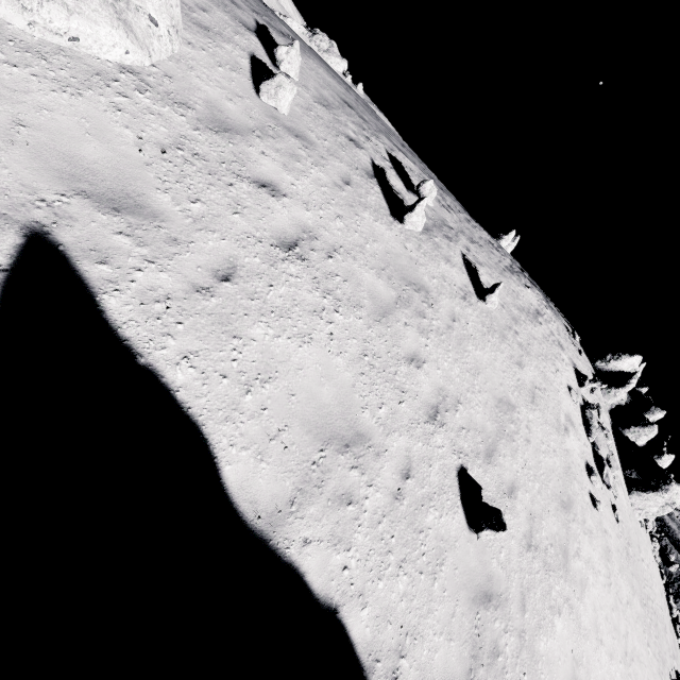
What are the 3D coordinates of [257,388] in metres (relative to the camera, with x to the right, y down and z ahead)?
(-1.03, 0.60, 4.24)

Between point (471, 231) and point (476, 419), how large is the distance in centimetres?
895

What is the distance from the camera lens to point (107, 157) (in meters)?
4.03

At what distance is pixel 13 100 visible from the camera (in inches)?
141

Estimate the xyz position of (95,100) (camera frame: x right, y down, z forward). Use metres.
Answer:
(-3.02, -2.96, 4.20)

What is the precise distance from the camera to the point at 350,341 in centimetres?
565

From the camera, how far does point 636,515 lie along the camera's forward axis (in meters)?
19.2

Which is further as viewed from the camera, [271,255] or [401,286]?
[401,286]

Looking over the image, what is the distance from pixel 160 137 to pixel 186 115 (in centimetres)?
78

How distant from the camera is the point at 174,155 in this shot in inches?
184

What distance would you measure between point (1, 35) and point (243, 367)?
4.50 m

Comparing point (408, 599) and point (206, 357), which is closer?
point (206, 357)

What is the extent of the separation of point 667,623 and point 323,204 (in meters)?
27.6

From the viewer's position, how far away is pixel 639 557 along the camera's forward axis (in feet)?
52.8

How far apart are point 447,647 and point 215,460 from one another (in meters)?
4.54

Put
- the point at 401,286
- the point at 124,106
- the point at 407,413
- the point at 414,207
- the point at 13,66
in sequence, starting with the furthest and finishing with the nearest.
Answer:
1. the point at 414,207
2. the point at 401,286
3. the point at 407,413
4. the point at 124,106
5. the point at 13,66

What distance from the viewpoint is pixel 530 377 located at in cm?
1115

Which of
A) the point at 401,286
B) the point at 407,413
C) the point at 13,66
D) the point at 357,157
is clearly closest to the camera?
the point at 13,66

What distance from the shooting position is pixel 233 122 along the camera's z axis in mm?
5754

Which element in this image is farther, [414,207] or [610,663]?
[610,663]

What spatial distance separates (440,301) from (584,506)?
358 inches

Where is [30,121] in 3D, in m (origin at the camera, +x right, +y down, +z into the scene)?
(-3.28, -2.32, 3.61)

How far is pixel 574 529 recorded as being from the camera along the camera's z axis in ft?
32.4
